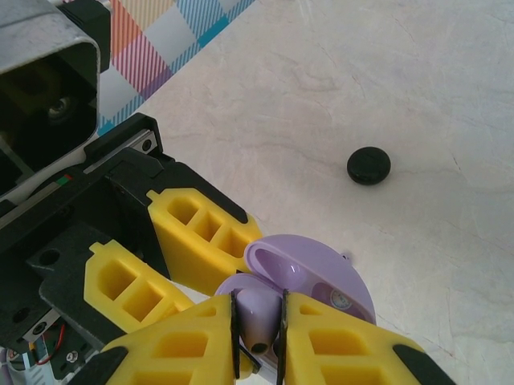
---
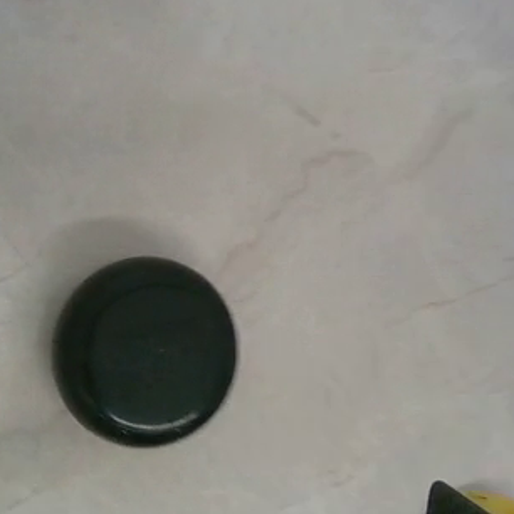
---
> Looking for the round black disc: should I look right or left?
Left
